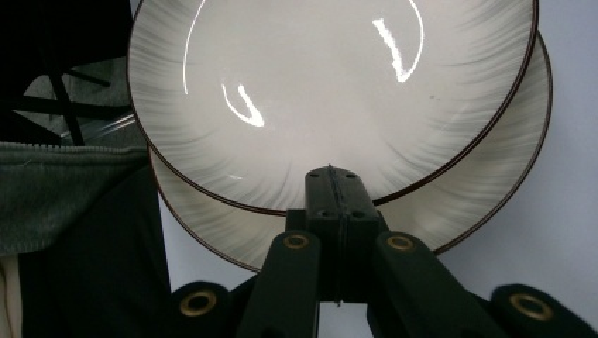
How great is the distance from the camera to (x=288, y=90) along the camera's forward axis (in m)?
0.173

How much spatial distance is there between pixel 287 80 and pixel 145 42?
8.2 cm

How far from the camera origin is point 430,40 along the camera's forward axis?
150 mm

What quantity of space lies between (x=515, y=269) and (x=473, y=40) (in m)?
0.099

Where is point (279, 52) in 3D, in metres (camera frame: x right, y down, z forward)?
(-0.011, -0.067, 0.178)

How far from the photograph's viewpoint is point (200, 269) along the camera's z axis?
6.57 inches

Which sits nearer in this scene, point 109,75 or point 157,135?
point 157,135

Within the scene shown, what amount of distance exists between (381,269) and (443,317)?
0.018m

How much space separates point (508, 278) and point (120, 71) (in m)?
1.503

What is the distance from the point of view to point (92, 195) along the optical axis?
23.7 centimetres

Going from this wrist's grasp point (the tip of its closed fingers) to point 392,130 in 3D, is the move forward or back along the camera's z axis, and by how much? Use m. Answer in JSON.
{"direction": "forward", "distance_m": 0.031}

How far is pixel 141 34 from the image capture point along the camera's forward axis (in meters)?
0.171

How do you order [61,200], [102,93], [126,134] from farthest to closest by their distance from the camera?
[102,93]
[126,134]
[61,200]

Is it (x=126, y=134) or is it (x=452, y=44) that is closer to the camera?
(x=452, y=44)

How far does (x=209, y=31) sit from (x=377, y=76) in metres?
0.101

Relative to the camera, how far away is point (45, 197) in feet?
0.678

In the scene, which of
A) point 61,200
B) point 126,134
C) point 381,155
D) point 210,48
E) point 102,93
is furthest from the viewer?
point 102,93

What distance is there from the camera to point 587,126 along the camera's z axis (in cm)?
14.4

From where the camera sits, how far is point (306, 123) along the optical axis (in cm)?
16.5

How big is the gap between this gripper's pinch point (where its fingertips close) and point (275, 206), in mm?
27

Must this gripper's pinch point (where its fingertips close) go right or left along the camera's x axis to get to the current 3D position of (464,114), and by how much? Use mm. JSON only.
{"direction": "right", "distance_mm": 56}

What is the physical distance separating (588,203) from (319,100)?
0.130 metres

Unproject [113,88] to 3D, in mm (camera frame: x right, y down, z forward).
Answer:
(-762, -333, 1255)

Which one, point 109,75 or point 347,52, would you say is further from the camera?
point 109,75

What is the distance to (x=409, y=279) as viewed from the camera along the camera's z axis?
0.182 ft

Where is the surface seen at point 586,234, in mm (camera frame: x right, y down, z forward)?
(120, 27, 127)

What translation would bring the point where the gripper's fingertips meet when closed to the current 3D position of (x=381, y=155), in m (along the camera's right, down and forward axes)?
(0.028, -0.012, 0.025)
